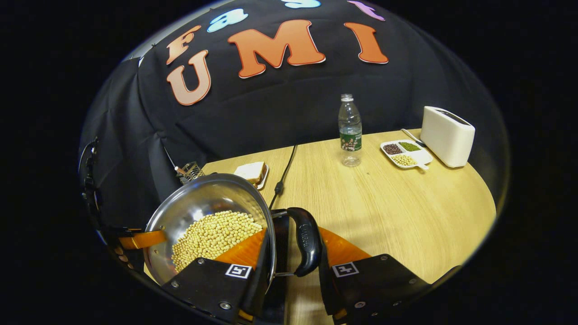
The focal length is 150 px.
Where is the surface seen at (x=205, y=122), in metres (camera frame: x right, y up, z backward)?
(-0.404, 0.235, -0.576)

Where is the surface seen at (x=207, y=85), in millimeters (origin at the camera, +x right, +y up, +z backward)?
(-357, 394, -453)

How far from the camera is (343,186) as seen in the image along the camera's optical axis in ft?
1.084

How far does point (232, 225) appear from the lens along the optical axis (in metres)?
0.185

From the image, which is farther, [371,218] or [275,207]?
[275,207]

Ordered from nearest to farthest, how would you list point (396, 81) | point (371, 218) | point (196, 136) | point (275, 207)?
point (371, 218) < point (275, 207) < point (396, 81) < point (196, 136)

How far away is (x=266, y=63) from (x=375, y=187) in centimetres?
59.1

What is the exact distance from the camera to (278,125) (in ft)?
1.925

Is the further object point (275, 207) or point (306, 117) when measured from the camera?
point (306, 117)

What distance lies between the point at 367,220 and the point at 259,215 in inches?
8.06

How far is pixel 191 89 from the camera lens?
0.453m

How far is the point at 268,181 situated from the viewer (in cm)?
40.6

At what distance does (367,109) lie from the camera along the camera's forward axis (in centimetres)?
51.3

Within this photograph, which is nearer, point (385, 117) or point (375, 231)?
point (375, 231)

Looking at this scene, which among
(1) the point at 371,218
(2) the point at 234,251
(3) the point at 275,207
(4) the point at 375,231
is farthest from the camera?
(3) the point at 275,207

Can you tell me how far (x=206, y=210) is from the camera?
215mm

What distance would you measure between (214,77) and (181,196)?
21.71 inches

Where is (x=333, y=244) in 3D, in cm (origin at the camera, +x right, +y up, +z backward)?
(3.4, -7.2, -9.6)

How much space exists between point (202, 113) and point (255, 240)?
0.679m

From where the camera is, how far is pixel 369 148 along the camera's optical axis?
43.2cm

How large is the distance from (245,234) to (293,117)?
1.710 feet

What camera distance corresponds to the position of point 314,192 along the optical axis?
339 mm

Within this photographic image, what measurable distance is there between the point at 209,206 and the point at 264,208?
0.148 m
